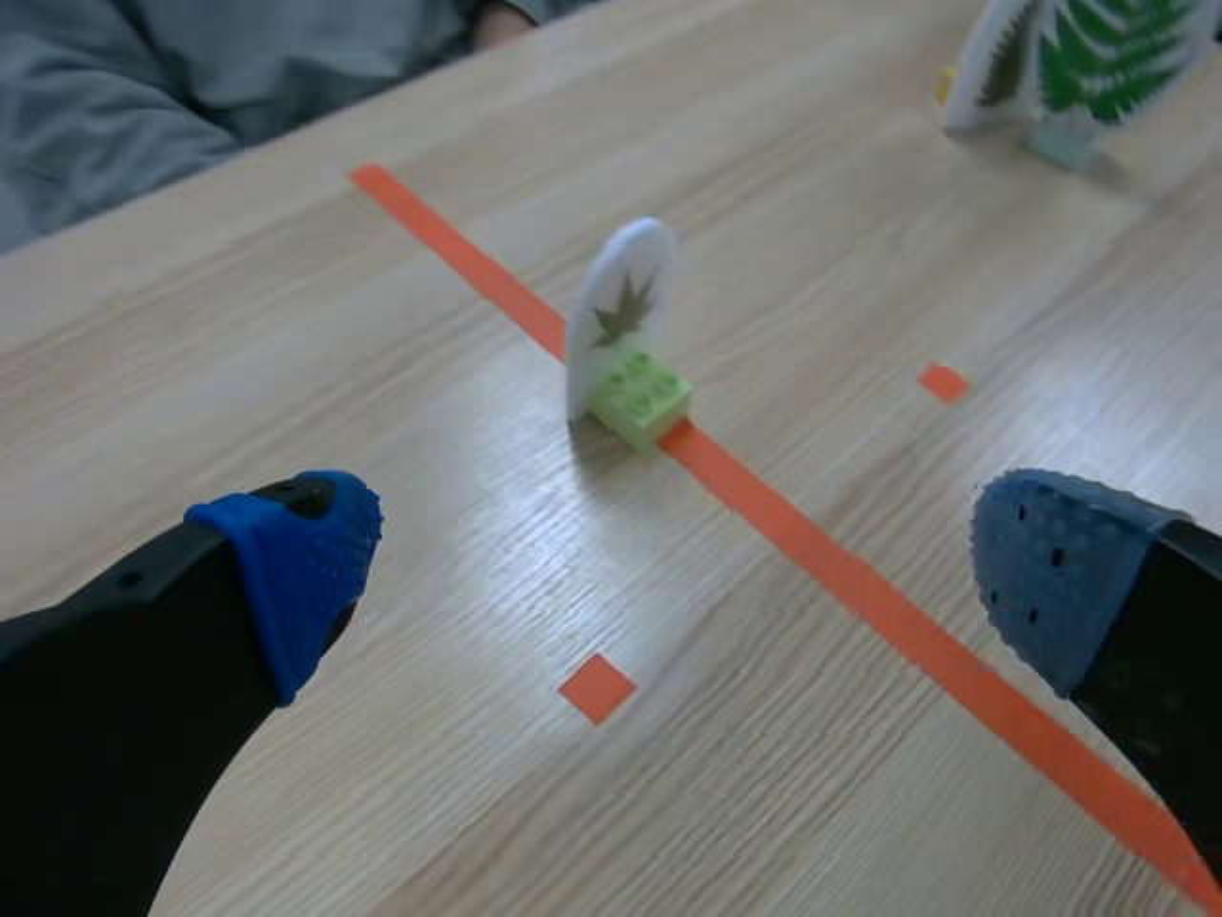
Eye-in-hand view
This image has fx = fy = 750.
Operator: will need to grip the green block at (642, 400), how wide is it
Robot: 3.3cm.
